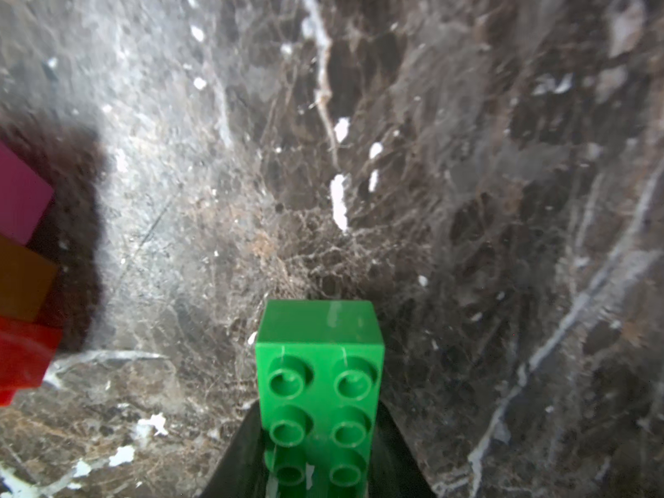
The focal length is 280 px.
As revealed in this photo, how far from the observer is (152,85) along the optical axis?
0.270ft

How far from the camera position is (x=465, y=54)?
0.093 m

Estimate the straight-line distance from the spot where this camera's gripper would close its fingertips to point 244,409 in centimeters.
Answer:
4.3

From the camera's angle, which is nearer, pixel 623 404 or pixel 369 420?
pixel 369 420

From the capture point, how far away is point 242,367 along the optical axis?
11.3cm

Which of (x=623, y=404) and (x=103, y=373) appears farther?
(x=623, y=404)

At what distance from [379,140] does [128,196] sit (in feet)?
0.283

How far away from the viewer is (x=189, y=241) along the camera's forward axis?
9.6 centimetres

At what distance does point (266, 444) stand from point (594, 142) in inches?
5.66

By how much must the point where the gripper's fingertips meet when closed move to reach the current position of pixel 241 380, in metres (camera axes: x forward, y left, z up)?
(0.021, 0.032, 0.001)

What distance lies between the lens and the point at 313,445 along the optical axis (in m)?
0.075

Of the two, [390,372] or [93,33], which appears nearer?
[93,33]

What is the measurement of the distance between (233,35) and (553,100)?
0.106m

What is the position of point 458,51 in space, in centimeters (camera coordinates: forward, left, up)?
(9.2, -3.9, 5.8)

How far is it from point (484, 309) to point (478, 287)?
0.41 inches

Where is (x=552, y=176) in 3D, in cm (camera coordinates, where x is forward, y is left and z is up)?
(10.8, -7.9, 2.4)

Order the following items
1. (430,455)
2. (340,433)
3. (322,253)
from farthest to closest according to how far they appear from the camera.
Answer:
(430,455)
(322,253)
(340,433)

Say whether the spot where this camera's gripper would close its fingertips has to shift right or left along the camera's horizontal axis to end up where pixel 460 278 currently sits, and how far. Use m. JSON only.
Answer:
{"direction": "right", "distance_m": 0.057}

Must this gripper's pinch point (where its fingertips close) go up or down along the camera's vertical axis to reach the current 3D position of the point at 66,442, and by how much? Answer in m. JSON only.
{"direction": "down", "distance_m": 0.026}

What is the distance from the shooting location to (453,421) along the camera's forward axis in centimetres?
13.6

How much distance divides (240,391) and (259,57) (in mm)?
117

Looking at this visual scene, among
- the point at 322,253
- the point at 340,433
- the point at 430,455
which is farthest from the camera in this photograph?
the point at 430,455

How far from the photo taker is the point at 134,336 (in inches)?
4.06

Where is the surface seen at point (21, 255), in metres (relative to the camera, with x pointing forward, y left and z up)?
(0.077, 0.094, -0.002)

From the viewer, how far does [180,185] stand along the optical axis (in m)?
0.091

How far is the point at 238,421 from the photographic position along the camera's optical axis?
0.395ft

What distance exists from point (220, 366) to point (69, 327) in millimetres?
58
